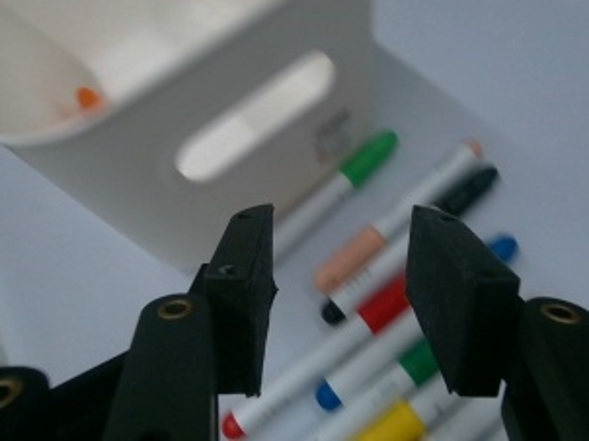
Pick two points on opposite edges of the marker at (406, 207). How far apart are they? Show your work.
Physical span: about 13.4 cm
Opposite edges: (317, 286), (479, 145)
Apparent span = sqrt((479 - 317)^2 + (286 - 145)^2) = 215 px
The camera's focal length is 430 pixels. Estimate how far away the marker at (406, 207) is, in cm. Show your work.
Depth = focal length * physical span / apparent span = 430 * 13.4 / 215 = 26.8 cm
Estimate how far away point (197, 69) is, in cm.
14.7
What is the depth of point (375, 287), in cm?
23.3
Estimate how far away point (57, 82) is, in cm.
33.1
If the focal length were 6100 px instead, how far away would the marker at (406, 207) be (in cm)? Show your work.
Depth = focal length * physical span / apparent span = 6100 * 13.4 / 215 = 380.2 cm
